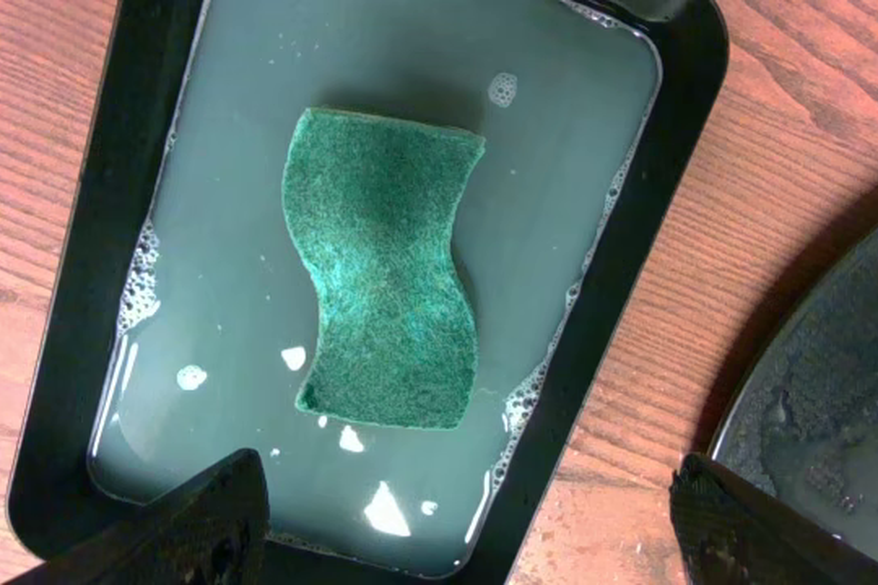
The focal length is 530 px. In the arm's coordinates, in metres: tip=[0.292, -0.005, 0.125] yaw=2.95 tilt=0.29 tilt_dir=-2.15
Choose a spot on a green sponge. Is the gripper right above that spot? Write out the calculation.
Green sponge: at (378, 169)
Going straight down, the gripper lands at: (437, 336)
Error right in the image ≈ -0.019 m
Error up in the image ≈ 0.057 m
Image right, in the arm's axes = (cos(yaw), sin(yaw)) = (cos(2.95), sin(2.95)) = (-0.982, 0.190)
Image up, in the arm's axes = (-sin(yaw), cos(yaw)) = (-0.190, -0.982)
Move = error right * image right + error up * image up = -0.019 * (-0.982, 0.190) + 0.057 * (-0.190, -0.982) = (0.008, -0.060) m
New position = tip + move = (0.292, -0.005) + (0.008, -0.060) = (0.300, -0.065) m
Distance to move = sqrt(0.008^2 + (-0.060)^2) = 0.061 m
Lined up (within 0.02 m)? 0.061 >= 0.02, so no
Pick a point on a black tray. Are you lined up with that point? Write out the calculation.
Black tray: at (60, 511)
Going straight down, the gripper lands at: (437, 336)
Error right in the image ≈ -0.150 m
Error up in the image ≈ -0.076 m
Image right, in the arm's axes = (cos(yaw), sin(yaw)) = (cos(2.95), sin(2.95)) = (-0.982, 0.190)
Image up, in the arm's axes = (-sin(yaw), cos(yaw)) = (-0.190, -0.982)
Move = error right * image right + error up * image up = -0.150 * (-0.982, 0.190) + (-0.076) * (-0.190, -0.982) = (0.162, 0.046) m
New position = tip + move = (0.292, -0.005) + (0.162, 0.046) = (0.454, 0.041) m
Distance to move = sqrt(0.162^2 + 0.046^2) = 0.168 m
Lined up (within 0.02 m)? 0.168 >= 0.02, so no
